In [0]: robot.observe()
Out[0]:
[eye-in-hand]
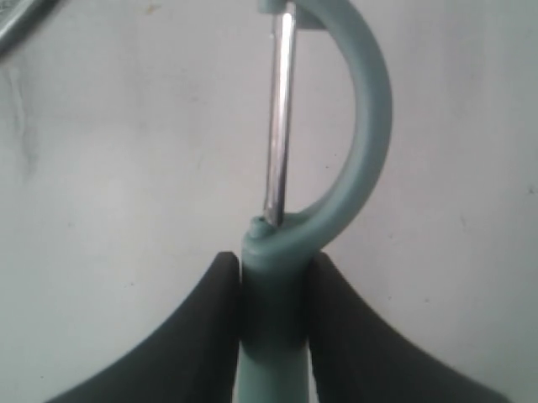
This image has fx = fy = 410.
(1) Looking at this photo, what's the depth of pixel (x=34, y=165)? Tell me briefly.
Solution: 7.2 inches, roughly.
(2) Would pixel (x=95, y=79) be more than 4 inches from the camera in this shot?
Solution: Yes
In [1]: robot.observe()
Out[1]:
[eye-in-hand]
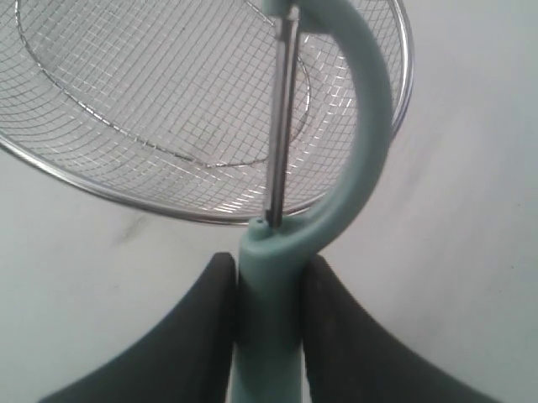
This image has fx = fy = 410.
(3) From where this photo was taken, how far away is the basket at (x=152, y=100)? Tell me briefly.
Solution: 11.0 inches or so.
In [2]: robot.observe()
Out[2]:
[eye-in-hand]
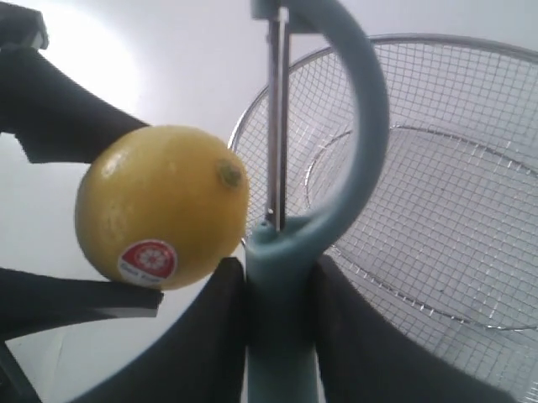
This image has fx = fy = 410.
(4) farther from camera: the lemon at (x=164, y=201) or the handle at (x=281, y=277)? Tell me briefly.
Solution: The lemon is the farther one.
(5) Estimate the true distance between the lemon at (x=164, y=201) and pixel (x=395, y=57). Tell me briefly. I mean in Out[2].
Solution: That's roughly 11.1 inches.
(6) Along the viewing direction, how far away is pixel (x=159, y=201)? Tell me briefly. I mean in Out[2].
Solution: Depth: 5.0 inches.
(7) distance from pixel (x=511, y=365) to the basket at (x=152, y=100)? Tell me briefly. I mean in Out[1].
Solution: About 11.2 inches apart.
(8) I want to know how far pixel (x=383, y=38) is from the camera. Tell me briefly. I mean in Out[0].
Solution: It's about 6.1 inches away.
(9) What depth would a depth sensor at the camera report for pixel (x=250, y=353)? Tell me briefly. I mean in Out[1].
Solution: 2.8 inches from the camera.
